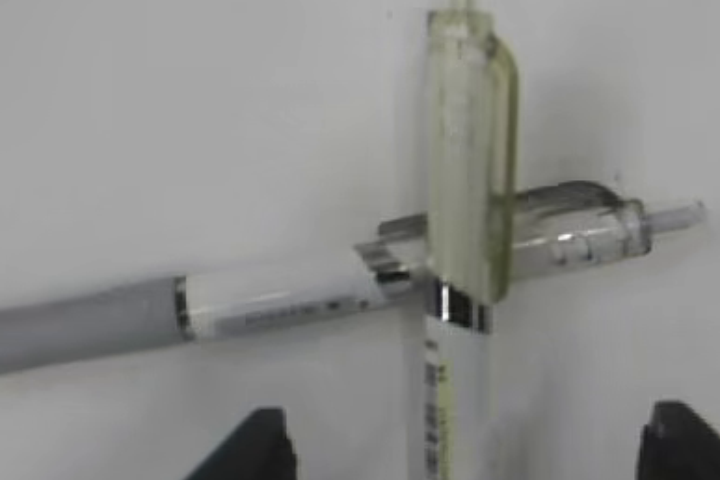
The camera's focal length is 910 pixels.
For the fingers to line up with the grey-and-white pen at pixel (155, 313), the hand should shift 0.05 metres to the left.
The pale yellow-green pen at pixel (469, 129) is located 0.05 metres from the end effector's fingertips.
From the lens, the grey-and-white pen at pixel (155, 313) is about 0.16 metres away.
